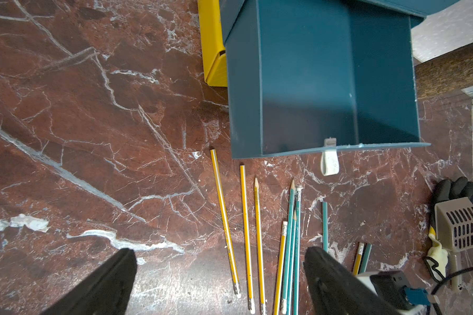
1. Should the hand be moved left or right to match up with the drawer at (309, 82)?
right
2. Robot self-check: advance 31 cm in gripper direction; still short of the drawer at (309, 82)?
no
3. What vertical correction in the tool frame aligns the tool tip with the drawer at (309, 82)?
6.7 cm up
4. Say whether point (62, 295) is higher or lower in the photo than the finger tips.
lower
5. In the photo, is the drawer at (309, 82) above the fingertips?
yes
